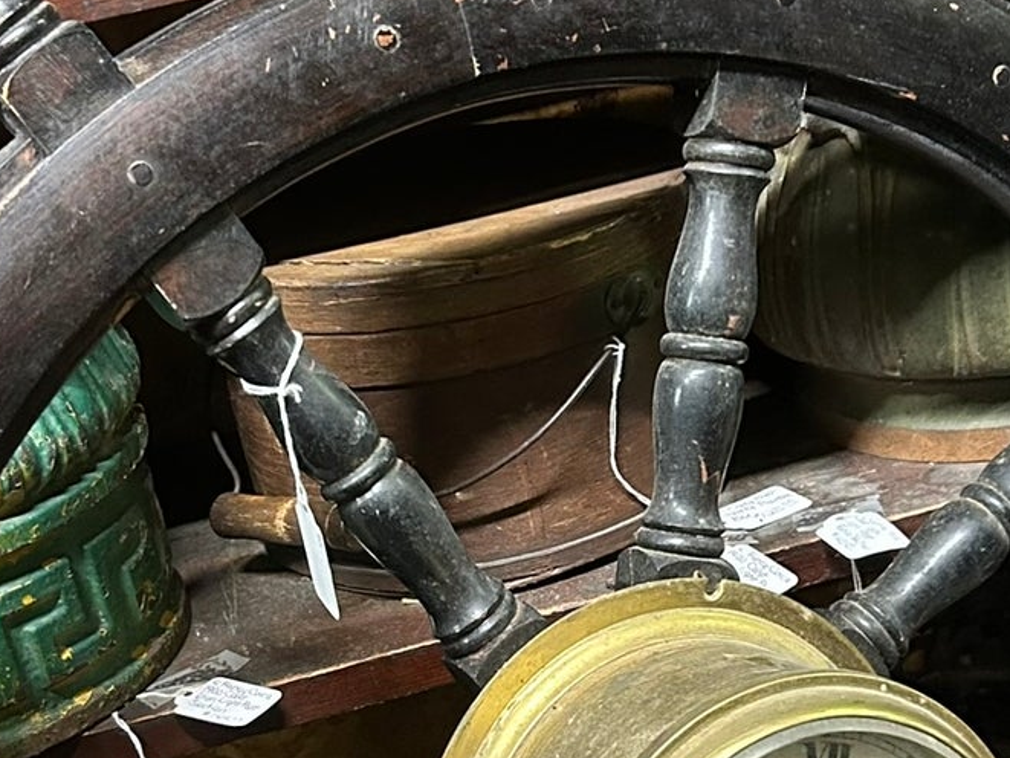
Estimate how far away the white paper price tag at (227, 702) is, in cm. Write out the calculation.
Opposite edges: (177, 690), (274, 708)
Physical size ≈ 5.7 cm
Size in pixels = sqrt((274 - 177)^2 + (708 - 690)^2) = 99 px
Focal length ≈ 2340 px
Distance = focal length * physical size / size in pixels = 2340 * 5.7 / 99 = 134.7 cm
